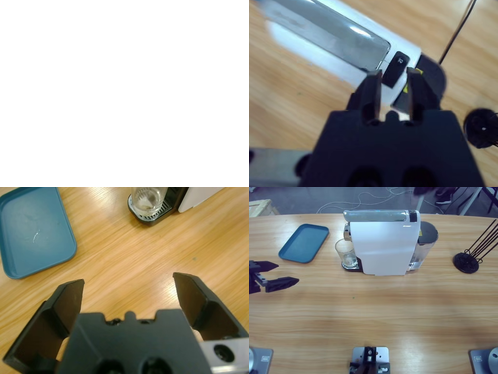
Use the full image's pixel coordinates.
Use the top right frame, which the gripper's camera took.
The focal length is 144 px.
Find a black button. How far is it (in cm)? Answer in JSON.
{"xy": [396, 69], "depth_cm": 18.2}
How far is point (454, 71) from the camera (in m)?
0.42
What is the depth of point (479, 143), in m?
0.41
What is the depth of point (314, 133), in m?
0.38
